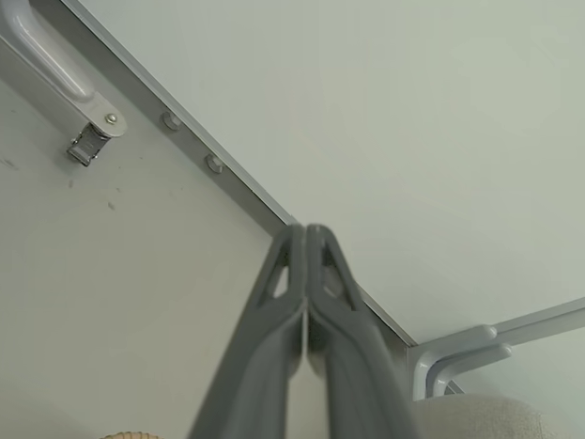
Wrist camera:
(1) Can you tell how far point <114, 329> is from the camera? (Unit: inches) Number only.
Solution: 21.8
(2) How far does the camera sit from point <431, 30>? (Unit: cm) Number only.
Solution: 55.4
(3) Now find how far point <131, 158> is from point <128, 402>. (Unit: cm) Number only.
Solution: 34.4
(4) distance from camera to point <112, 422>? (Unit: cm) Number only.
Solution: 50.5
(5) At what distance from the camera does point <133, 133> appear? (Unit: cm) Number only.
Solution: 70.5
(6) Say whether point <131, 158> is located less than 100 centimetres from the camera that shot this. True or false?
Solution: True
